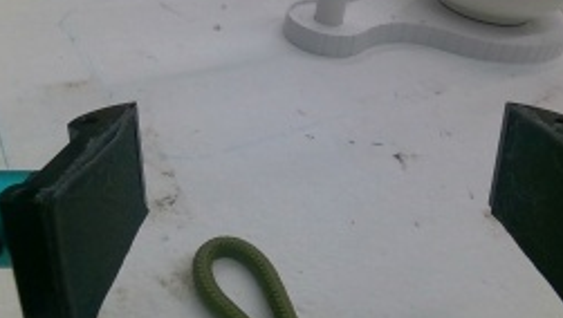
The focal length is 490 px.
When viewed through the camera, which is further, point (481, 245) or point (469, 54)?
point (469, 54)

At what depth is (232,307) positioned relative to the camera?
0.17 metres

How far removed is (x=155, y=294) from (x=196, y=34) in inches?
7.60

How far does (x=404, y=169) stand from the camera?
245 mm

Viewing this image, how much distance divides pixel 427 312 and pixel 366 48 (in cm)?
19.9

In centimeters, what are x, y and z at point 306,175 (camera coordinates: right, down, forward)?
(1.2, 0.8, 23.2)

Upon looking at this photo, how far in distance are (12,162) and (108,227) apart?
15.6 cm

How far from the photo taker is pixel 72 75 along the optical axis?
0.27m

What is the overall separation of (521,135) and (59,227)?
0.278ft

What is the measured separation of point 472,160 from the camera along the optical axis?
0.849 feet

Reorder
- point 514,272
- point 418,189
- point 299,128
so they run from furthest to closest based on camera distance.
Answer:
point 299,128 > point 418,189 > point 514,272

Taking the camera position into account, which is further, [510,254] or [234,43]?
[234,43]

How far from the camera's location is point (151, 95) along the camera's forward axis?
262mm

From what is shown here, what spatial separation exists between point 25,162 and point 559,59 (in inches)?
14.42

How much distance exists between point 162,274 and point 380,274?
8.4cm

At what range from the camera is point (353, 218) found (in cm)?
21.6

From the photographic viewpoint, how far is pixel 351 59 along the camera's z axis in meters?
0.32

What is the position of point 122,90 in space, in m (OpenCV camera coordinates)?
(-0.086, -0.037, 0.261)

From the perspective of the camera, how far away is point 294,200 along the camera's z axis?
21.9 centimetres

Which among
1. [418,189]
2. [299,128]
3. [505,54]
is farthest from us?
[505,54]

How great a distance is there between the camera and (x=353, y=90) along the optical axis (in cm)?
29.3

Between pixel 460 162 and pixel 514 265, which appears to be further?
pixel 460 162

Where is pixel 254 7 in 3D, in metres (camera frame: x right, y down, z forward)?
(-0.020, -0.114, 0.360)
